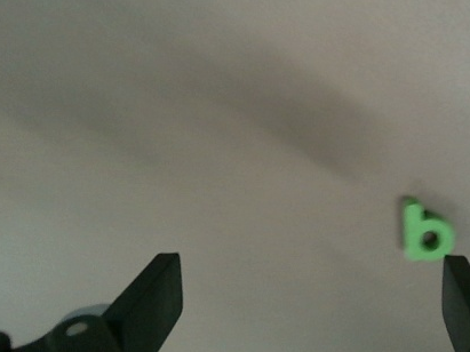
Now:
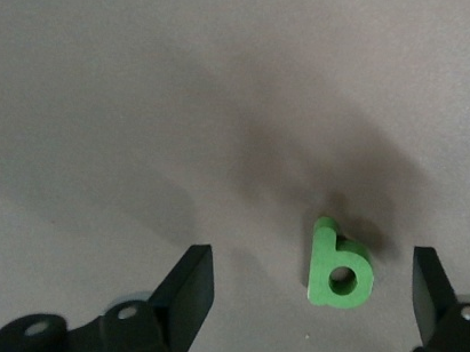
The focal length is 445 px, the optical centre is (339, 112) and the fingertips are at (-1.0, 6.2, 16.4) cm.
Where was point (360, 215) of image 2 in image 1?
[436, 191]
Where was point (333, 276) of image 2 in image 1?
[423, 239]
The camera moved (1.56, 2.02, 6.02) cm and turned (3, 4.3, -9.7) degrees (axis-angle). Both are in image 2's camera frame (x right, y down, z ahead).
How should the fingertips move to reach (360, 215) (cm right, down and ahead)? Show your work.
In image 1: (436, 191)
Lens distortion: small
Corrected for the turn = (436, 191) rotated by (-3, -4.3, 9.7) degrees = (386, 227)
Shift in x = 386 − 360 = 26 px
Pixels from centre = 386 − 339 = 47 px
Depth = (focal length × move right − pixels from centre × move ahead) / shift = (445 × 1.56 − 47 × 6.02) / 26 = (694.2 − 282.94) / 26 = 411.26 / 26 = 15.8 cm
Right of the camera = (x − centre x) × depth / focal length = (360 − 339) × 15.8 / 445 = 0.7 cm
Down from the camera = (y − centre y) × depth / focal length = (215 − 112) × 15.8 / 445 = 3.7 cm
Offset = (right, down, depth) − fingertips = (0.7, 3.7, 15.8) − (-1.0, 6.2, 16.4) = (1.7, -2.5, -0.6) cm
Is that point where the fingertips would close? no
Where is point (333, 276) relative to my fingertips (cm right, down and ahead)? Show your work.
In image 1: (423, 239)
Lens distortion: small
Corrected for the turn = (423, 239) rotated by (-3, -4.3, 9.7) degrees = (365, 273)
Shift in x = 365 − 333 = 32 px
Pixels from centre = 365 − 339 = 26 px
Depth = (focal length × move right − pixels from centre × move ahead) / shift = (445 × 1.56 − 26 × 6.02) / 32 = (694.2 − 156.52) / 32 = 537.68 / 32 = 16.8 cm
Right of the camera = (x − centre x) × depth / focal length = (333 − 339) × 16.8 / 445 = -0.2 cm
Down from the camera = (y − centre y) × depth / focal length = (276 − 112) × 16.8 / 445 = 6.2 cm
Offset = (right, down, depth) − fingertips = (-0.2, 6.2, 16.8) − (-1.0, 6.2, 16.4) = (0.8, 0.0, 0.4) cm
Is that point where the fingertips would close? yes
